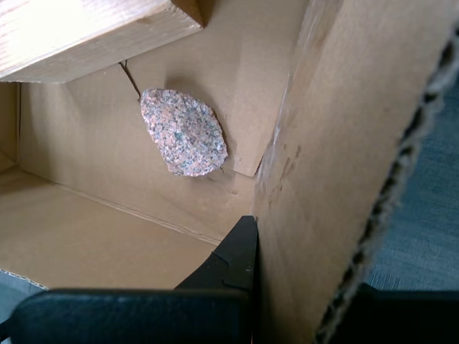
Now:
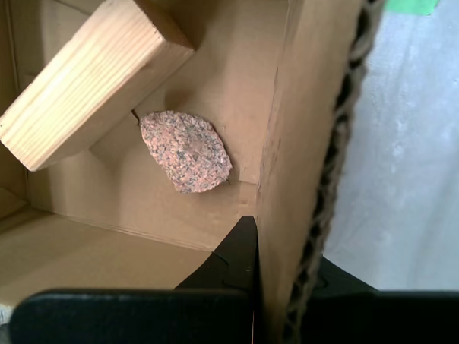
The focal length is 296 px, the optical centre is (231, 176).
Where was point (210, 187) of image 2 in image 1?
[202, 172]
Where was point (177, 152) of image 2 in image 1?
[174, 133]
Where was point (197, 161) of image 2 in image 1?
[193, 145]
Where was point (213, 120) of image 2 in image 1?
[215, 106]
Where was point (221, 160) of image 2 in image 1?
[218, 147]
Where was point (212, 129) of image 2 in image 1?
[213, 115]
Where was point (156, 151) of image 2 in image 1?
[153, 129]
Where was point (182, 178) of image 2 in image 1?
[175, 160]
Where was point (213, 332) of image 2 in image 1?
on the gripper
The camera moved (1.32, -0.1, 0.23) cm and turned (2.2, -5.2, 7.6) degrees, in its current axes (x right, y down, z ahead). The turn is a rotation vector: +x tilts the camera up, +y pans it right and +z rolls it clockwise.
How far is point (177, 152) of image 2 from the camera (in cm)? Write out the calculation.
Same point in image 1: (174, 133)
Lens distortion: small
Corrected for the turn = (174, 133) rotated by (-2.2, 5.2, -7.6) degrees = (197, 151)
Parallax in x = 197 - 177 = 20 px
Pixels from centre = 197 - 231 = -34 px
Depth = (focal length * move right - pixels from centre * move ahead) / parallax = (296 * 1.32 - (-34) * 0.23) / 20 = (390.72 - (-7.82)) / 20 = 398.54 / 20 = 19.9 cm
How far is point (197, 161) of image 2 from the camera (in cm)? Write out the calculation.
Same point in image 1: (193, 145)
Lens distortion: small
Corrected for the turn = (193, 145) rotated by (-2.2, 5.2, -7.6) degrees = (217, 160)
Parallax in x = 217 - 197 = 20 px
Pixels from centre = 217 - 231 = -14 px
Depth = (focal length * move right - pixels from centre * move ahead) / parallax = (296 * 1.32 - (-14) * 0.23) / 20 = (390.72 - (-3.22)) / 20 = 393.94 / 20 = 19.7 cm
